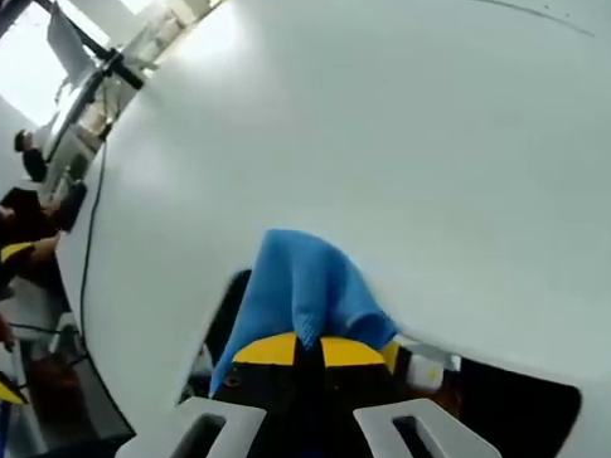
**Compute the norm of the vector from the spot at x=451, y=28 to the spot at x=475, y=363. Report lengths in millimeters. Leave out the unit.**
277

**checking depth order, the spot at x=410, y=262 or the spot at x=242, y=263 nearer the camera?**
spot at x=410, y=262

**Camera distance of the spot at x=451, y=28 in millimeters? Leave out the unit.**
174

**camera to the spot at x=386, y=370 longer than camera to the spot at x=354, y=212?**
No.

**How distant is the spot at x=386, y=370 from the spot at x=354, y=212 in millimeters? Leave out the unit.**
95

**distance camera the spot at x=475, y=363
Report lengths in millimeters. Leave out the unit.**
97

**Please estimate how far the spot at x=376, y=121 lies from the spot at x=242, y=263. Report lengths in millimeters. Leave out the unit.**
134

